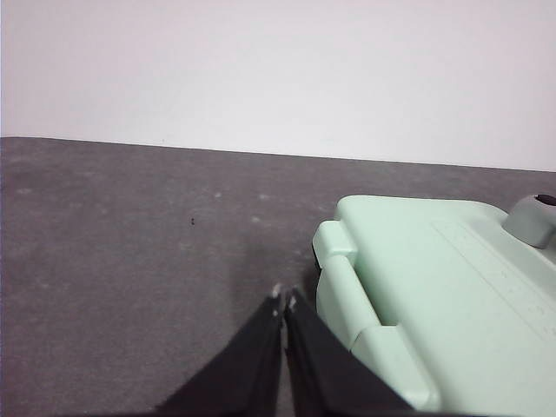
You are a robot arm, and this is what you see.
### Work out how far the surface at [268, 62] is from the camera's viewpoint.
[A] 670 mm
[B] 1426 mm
A

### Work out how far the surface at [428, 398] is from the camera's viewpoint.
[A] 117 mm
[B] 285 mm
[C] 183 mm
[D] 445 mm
C

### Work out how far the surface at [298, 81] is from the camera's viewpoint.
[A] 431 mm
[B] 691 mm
B

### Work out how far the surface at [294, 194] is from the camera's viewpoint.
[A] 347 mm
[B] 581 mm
B

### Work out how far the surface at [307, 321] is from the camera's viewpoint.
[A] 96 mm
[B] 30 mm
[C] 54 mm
A

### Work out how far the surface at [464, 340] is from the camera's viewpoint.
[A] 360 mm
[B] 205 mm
B

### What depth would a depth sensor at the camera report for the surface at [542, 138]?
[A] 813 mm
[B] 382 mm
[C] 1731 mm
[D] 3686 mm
A

